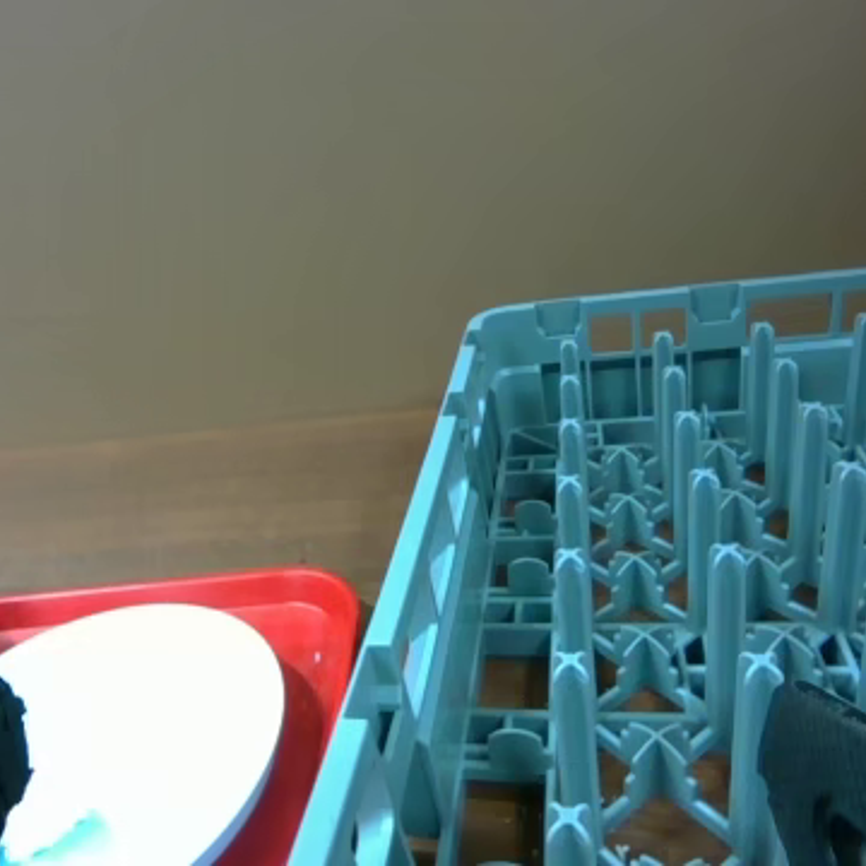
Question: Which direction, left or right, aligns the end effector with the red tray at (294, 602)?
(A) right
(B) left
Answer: (B) left

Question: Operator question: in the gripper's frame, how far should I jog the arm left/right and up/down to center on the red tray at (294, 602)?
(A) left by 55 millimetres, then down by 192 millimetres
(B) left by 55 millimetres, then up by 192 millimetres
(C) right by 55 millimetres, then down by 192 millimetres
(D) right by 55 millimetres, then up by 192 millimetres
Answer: (A) left by 55 millimetres, then down by 192 millimetres

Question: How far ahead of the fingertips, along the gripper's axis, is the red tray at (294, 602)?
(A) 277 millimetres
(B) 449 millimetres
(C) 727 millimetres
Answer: (A) 277 millimetres

